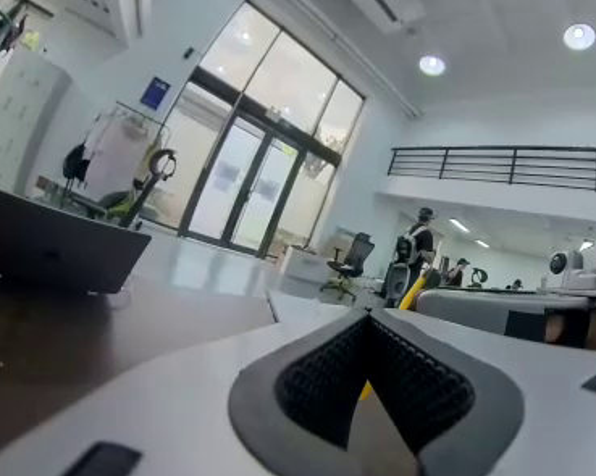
The depth of pixel [504, 63] is 2.89 metres.
Pixel [201, 129] is at a depth of 3.73 metres.
Of pixel [517, 165] and pixel [467, 97], the camera is closer to pixel [517, 165].
The vector from pixel [351, 116] to pixel [467, 97] has a length of 2.76 metres.
